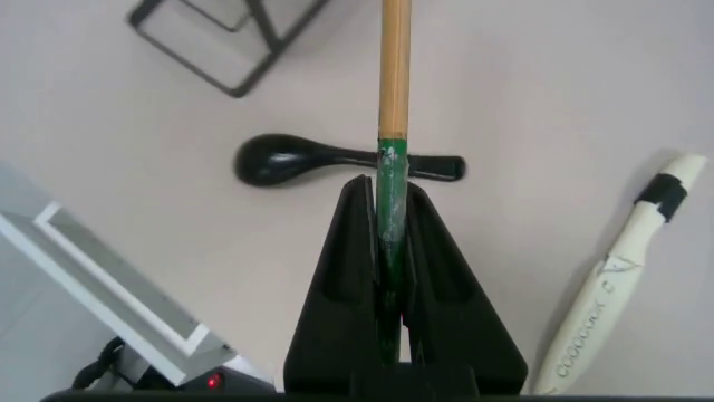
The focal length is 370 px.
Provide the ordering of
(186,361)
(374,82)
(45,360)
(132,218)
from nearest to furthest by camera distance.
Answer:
(132,218) → (374,82) → (186,361) → (45,360)

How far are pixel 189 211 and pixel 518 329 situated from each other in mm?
266

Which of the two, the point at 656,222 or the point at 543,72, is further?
the point at 543,72

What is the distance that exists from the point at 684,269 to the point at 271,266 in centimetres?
33.4

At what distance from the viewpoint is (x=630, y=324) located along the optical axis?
0.925ft

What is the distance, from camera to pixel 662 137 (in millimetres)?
339

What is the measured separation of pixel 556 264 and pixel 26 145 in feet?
1.43

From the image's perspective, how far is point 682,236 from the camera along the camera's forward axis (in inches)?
12.15

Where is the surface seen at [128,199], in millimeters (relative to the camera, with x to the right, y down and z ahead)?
(-176, -3, 283)

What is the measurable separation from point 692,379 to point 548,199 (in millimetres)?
164

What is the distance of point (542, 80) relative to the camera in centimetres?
35.1

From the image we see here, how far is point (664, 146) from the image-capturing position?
0.34m

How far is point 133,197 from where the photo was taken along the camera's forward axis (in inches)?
11.19

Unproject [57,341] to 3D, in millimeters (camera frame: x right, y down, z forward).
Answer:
(-845, 390, 1032)

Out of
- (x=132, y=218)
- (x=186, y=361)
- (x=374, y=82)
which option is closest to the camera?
(x=132, y=218)

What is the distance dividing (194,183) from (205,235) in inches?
1.74

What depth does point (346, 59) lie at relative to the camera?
34.0cm

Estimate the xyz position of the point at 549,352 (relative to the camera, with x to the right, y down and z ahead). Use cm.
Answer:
(14.3, 11.0, 27.0)

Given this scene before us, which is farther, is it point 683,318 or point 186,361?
point 186,361

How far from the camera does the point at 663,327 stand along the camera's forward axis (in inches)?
11.11

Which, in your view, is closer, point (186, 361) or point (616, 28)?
point (616, 28)

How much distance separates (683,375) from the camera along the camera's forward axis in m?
0.27

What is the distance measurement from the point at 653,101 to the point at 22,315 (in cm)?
148.8
